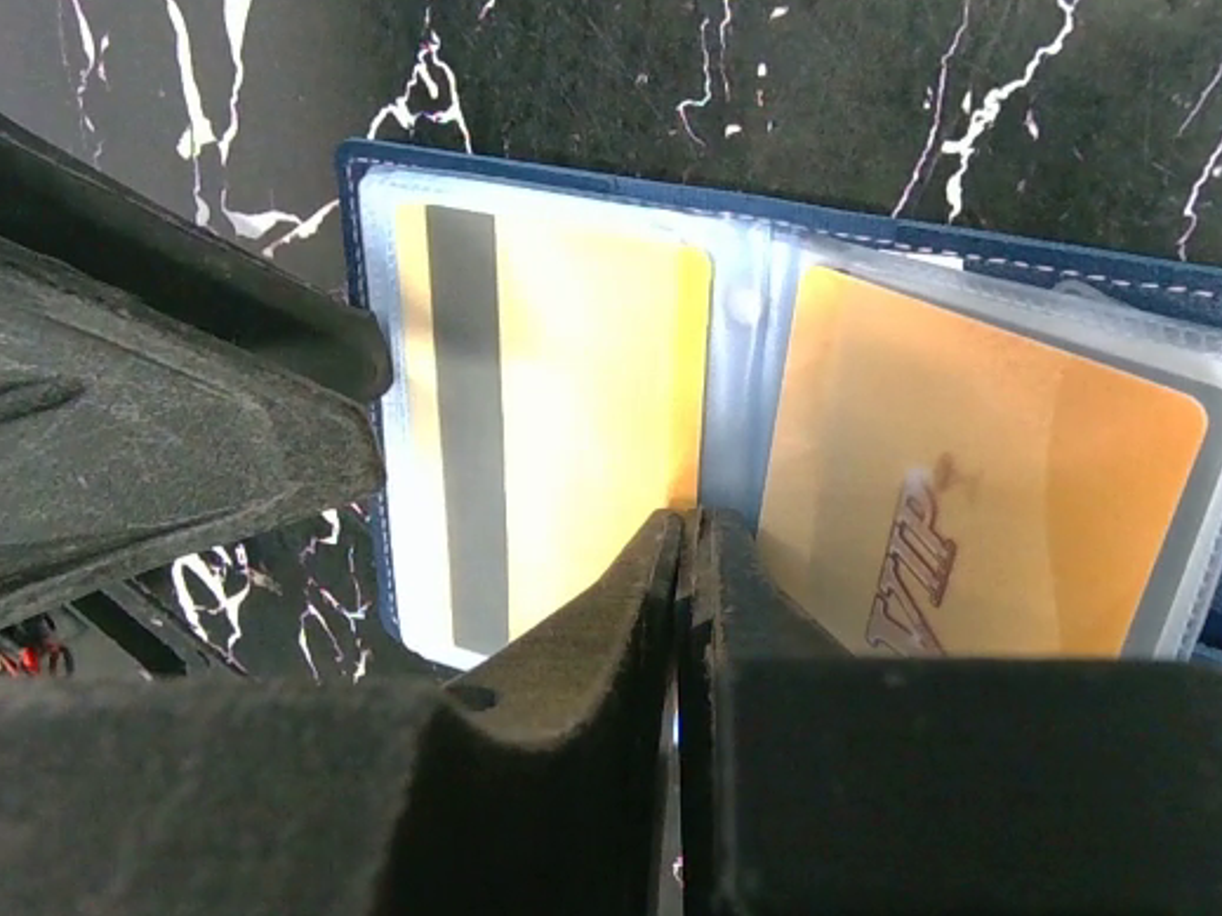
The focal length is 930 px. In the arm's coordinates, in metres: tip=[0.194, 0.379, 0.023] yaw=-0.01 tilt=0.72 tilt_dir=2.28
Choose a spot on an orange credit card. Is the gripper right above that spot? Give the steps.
Orange credit card: pixel (978, 481)
Going straight down, the gripper lands at: (707, 508)
Gap right in the picture ≈ 0.046 m
Gap up in the picture ≈ 0.020 m
Picture right, in the arm's axes = (cos(yaw), sin(yaw)) = (cos(-0.01), sin(-0.01)) = (1.000, -0.010)
Picture up, in the arm's axes = (-sin(yaw), cos(yaw)) = (0.010, 1.000)
Move = gap right × picture right + gap up × picture up = 0.046 × (1.000, -0.010) + 0.020 × (0.010, 1.000) = (0.046, 0.020) m
Goal = tip + move = (0.194, 0.379) + (0.046, 0.020) = (0.240, 0.399) m
Distance to move = √(0.046² + 0.020²) = 0.050 m
Lined up (within 0.02 m)? 0.050 ≥ 0.02, so no
